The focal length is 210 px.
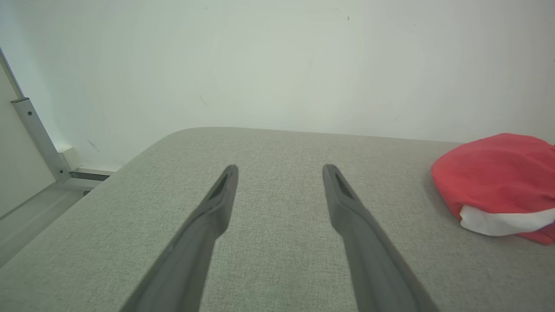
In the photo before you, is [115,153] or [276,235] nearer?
[276,235]

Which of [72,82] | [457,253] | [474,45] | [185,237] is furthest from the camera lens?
[72,82]

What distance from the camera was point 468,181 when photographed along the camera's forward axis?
251 millimetres

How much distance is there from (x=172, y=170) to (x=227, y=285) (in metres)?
0.220

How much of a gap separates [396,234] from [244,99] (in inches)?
21.24

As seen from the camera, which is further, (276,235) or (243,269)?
(276,235)

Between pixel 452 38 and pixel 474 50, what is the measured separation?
7.2 cm

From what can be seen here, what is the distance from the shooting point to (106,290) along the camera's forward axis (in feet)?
0.596

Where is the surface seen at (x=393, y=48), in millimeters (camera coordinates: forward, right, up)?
(531, 301, 301)

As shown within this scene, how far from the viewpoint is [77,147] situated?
0.765 m

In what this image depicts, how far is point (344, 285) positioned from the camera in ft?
0.612

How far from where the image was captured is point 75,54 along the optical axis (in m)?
0.612

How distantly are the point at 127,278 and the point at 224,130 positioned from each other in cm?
36.1

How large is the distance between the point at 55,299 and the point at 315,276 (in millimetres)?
239

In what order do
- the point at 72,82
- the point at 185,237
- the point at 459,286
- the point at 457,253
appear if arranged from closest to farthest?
the point at 185,237
the point at 459,286
the point at 457,253
the point at 72,82

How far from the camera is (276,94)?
24.24 inches

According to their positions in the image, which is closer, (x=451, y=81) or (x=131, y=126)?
(x=451, y=81)

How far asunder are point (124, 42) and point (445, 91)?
0.926 metres

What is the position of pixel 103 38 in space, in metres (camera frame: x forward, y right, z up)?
(0.584, -0.510, 0.370)

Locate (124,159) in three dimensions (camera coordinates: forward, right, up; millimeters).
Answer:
(771, -574, 18)

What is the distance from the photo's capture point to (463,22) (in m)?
0.487

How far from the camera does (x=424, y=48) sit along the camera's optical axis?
20.62 inches

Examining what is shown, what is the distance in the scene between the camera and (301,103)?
2.036 feet
